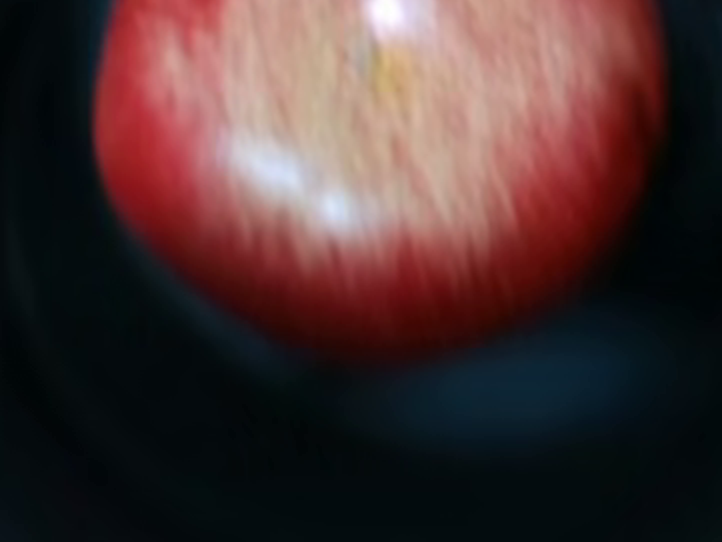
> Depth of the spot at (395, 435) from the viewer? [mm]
Around 209 mm
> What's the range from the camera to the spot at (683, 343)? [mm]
Around 207 mm
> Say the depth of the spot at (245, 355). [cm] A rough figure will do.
Around 21 cm
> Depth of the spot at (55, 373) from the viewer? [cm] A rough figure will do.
Around 21 cm
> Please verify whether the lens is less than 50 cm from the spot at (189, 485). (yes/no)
Yes
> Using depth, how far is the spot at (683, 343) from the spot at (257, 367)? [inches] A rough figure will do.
Around 3 in
